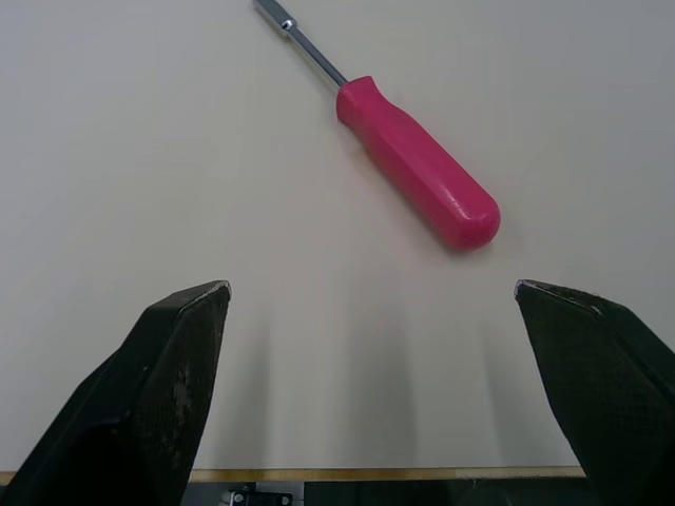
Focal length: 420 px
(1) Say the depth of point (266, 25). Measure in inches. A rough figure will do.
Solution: approximately 8 inches
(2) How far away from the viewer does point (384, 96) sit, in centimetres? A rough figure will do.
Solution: approximately 19 centimetres
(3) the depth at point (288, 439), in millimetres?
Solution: approximately 124 millimetres
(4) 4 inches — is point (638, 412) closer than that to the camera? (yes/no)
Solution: yes
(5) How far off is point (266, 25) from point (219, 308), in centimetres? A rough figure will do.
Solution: approximately 17 centimetres
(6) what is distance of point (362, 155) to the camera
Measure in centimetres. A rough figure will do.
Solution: approximately 17 centimetres
